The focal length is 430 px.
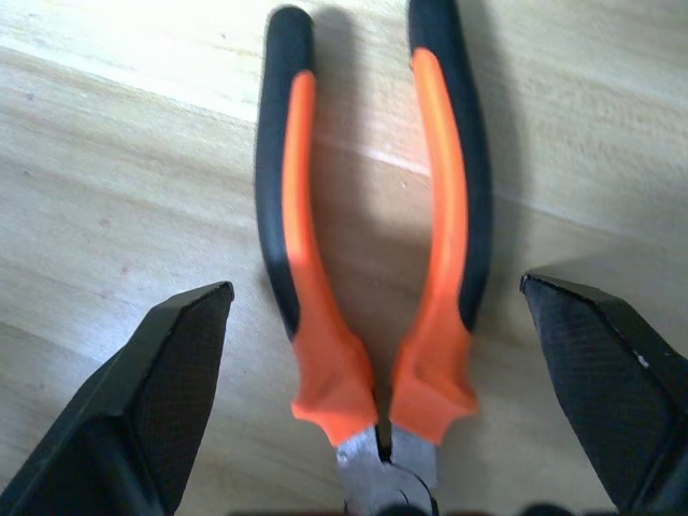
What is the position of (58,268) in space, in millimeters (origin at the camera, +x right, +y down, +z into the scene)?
(-82, 3, 122)

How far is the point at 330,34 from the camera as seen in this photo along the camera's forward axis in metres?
0.107

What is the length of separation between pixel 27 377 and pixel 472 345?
0.132m

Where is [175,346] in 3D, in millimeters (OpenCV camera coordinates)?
(-28, 15, 73)

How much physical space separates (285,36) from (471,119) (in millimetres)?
46

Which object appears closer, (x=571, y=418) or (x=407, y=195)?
(x=571, y=418)

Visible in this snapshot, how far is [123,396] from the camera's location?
60 millimetres

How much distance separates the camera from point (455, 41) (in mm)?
90

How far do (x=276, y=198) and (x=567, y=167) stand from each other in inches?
2.81

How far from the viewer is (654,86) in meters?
0.100

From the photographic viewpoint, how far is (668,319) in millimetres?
104

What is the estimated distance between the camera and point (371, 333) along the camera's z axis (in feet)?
0.362

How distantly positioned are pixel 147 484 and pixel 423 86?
0.297 feet

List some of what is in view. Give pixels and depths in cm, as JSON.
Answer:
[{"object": "orange-and-black-handled pliers", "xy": [439, 263], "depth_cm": 9.3}]

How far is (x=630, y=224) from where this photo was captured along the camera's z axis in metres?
0.103

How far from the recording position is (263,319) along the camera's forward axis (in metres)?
0.115

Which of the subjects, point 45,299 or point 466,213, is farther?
point 45,299

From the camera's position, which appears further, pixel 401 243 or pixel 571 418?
pixel 401 243
